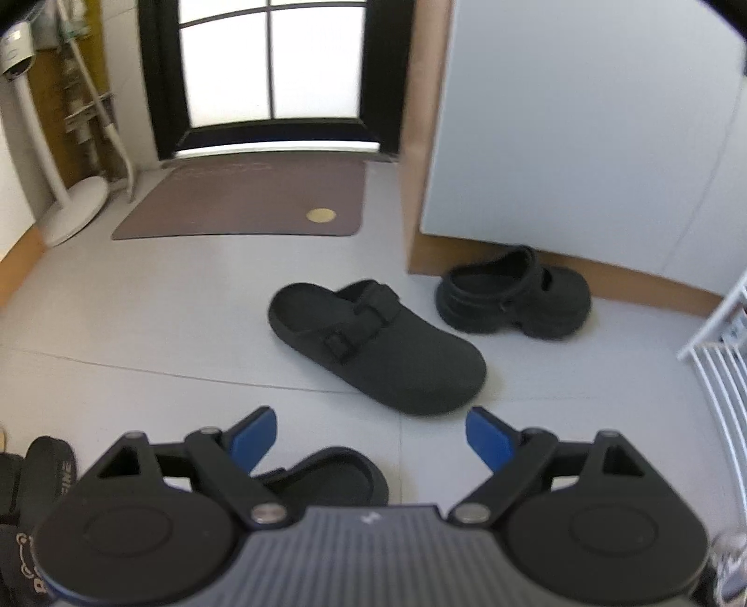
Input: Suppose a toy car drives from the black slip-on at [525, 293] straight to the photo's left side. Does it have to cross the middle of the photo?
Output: Yes.
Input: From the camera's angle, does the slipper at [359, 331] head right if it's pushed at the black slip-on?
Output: Yes.
